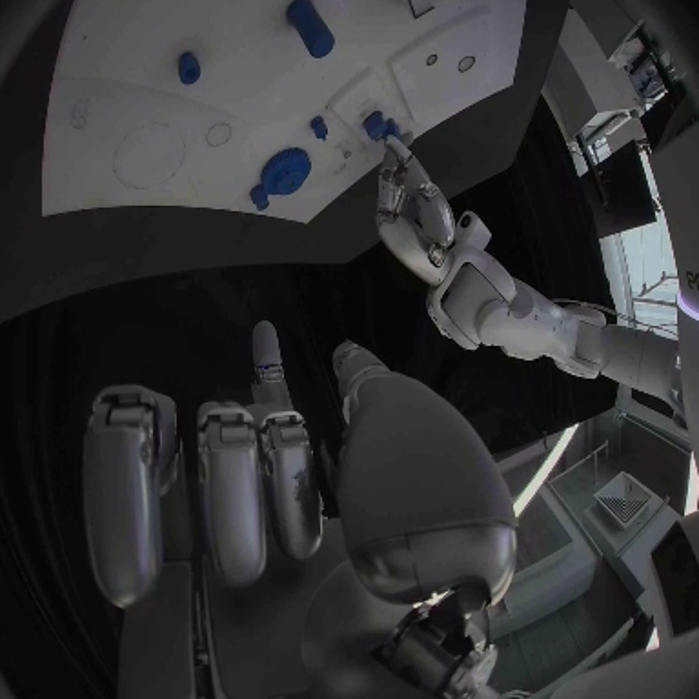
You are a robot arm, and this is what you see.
Query: depth of the surface at (335, 141)
In millimeters, please.
Result: The depth is 265 millimeters.
Query: the depth at the surface at (492, 151)? In millimeters, please.
Result: The camera is 455 millimeters from the surface at (492, 151).
Query: What is the distance between the camera and the surface at (341, 239)? In millimeters, please.
Result: Depth: 625 millimeters.
Query: Which is the more distant of the surface at (392, 304) and the surface at (532, 221)?
Result: The surface at (532, 221), it's more distant.
Query: farther from camera: the surface at (248, 117) than the surface at (377, 306)? Return a boolean.
Result: false
Query: How far is the surface at (492, 151) away from the surface at (377, 306)? In millimeters, please.
Result: They're about 643 millimeters apart.
